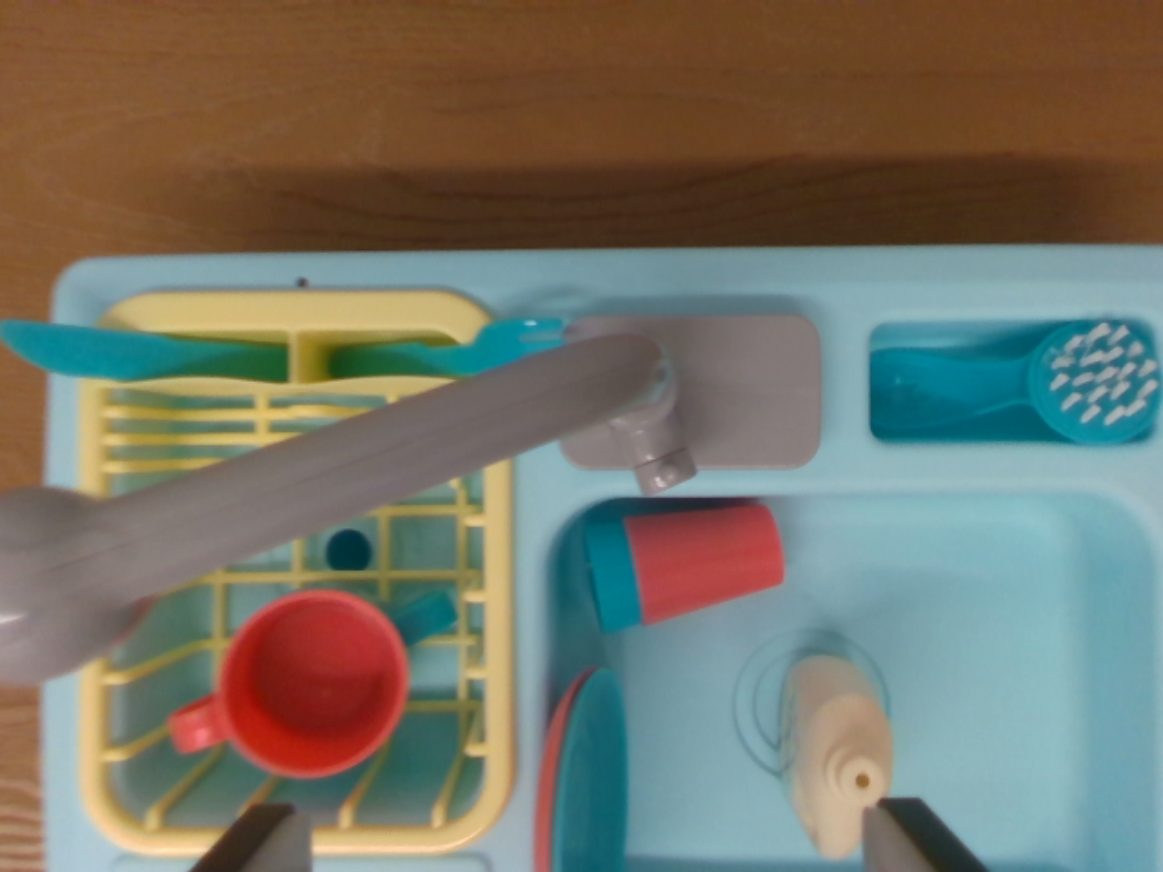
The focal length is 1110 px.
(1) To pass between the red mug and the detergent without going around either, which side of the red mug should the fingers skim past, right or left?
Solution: right
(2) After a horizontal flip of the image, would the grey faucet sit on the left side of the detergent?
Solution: no
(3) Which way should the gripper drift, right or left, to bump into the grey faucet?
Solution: left
